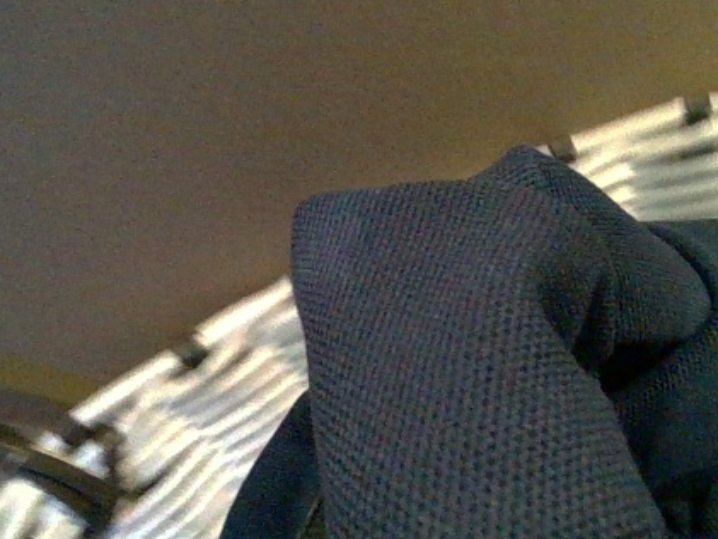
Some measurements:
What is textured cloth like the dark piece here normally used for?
Cloth like this is normally used for making clothing, covers or other soft goods.
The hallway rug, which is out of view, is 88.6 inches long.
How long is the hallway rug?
The hallway rug is 88.6 inches long.
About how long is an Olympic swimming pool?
50 metres
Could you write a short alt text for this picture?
A close-up of dark, textured fabric bunched up in front of blurry pale stripes and a plain brownish surface.
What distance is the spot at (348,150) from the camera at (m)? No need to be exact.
approximately 0.17 meters
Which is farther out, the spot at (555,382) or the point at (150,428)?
the point at (150,428)
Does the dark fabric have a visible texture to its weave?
Yes, it does.
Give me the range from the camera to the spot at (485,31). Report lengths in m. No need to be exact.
approximately 0.17 meters
